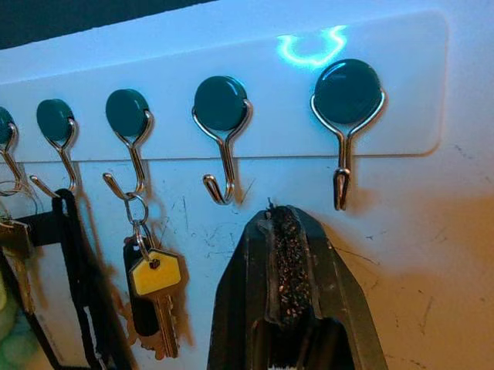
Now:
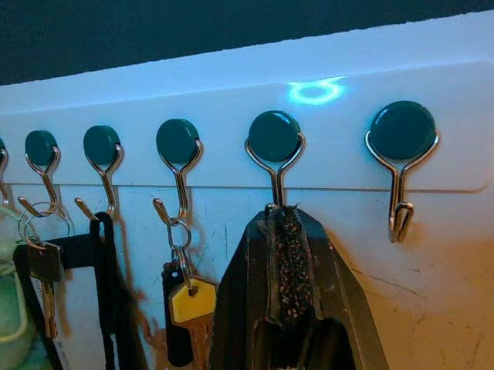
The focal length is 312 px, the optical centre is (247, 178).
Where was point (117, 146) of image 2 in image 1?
[70, 120]
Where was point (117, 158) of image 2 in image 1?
[72, 133]
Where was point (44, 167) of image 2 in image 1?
[3, 145]
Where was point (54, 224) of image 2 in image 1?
[23, 202]
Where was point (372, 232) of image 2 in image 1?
[323, 200]
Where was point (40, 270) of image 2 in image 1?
[12, 248]
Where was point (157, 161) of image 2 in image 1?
[111, 135]
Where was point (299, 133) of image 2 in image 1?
[244, 100]
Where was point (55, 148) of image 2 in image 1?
[11, 125]
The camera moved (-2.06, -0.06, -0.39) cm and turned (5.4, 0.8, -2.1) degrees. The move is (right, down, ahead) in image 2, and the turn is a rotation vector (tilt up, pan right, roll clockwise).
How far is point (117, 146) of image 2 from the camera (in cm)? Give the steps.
Same point in image 1: (70, 120)
Lens distortion: small
With the camera's turn undone = (70, 120) rotated by (-5.4, -0.8, 2.1) degrees = (68, 143)
Shift in x = 68 - 117 = -49 px
Pixels from centre = 68 - 247 = -179 px
Depth = (focal length × move right - pixels from centre × move ahead) / shift = (312 × (-2.06) - (-179) × (-0.39)) / (-49) = (-642.72 - 69.81) / (-49) = -712.53 / (-49) = 14.5 cm
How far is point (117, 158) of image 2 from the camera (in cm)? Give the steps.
Same point in image 1: (72, 133)
Lens distortion: small
With the camera's turn undone = (72, 133) rotated by (-5.4, -0.8, 2.1) degrees = (69, 156)
Shift in x = 69 - 117 = -48 px
Pixels from centre = 69 - 247 = -178 px
Depth = (focal length × move right - pixels from centre × move ahead) / shift = (312 × (-2.06) - (-178) × (-0.39)) / (-48) = (-642.72 - 69.42) / (-48) = -712.14 / (-48) = 14.8 cm
